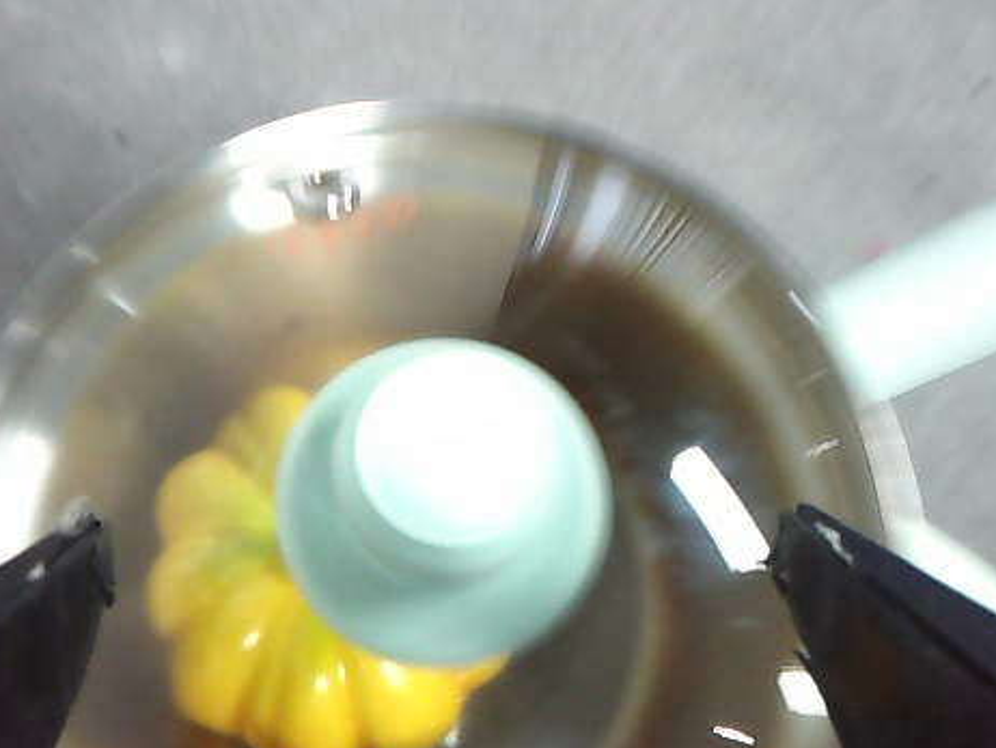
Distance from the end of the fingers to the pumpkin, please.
Estimated at 8.5 cm.
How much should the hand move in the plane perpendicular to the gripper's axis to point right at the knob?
The offset is 0.2 cm left and 0.4 cm up.
